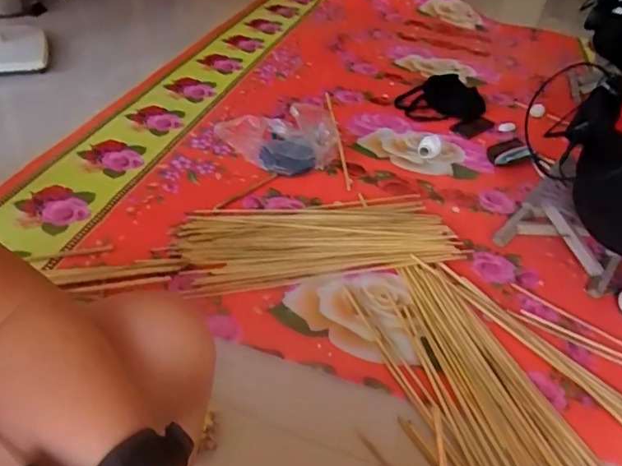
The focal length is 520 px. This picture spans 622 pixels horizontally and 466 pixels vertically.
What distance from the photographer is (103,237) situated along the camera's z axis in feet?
3.70

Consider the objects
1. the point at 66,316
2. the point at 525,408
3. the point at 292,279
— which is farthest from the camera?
the point at 292,279

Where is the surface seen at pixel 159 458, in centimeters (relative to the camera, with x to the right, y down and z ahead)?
(-8.7, 12.9, 29.4)

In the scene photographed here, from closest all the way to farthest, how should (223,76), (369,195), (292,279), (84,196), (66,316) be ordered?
1. (66,316)
2. (292,279)
3. (84,196)
4. (369,195)
5. (223,76)

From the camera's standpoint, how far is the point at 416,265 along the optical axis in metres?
1.15

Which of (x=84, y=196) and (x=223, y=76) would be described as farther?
(x=223, y=76)

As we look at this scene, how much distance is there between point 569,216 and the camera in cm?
118.2

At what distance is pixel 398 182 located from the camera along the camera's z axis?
1407mm

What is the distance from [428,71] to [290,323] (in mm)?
1370

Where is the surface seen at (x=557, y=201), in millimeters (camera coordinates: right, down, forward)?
(560, -71, 1190)

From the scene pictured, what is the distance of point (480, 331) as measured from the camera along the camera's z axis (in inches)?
41.07

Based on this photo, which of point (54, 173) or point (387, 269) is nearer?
point (387, 269)

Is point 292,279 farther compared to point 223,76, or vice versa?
point 223,76

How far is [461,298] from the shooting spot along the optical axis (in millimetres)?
1106

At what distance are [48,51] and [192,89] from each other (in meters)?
0.49

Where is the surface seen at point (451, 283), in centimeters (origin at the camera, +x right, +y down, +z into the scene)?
(30.7, 11.2, 113.7)

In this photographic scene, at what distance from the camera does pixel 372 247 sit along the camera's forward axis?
116.9cm

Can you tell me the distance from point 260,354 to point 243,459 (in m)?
0.20

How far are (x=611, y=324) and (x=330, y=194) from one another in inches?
27.37

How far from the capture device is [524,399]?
89.8 cm

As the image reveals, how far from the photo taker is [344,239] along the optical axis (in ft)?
3.87

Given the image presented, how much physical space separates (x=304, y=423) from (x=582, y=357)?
0.59m

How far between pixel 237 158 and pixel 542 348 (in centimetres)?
87.3
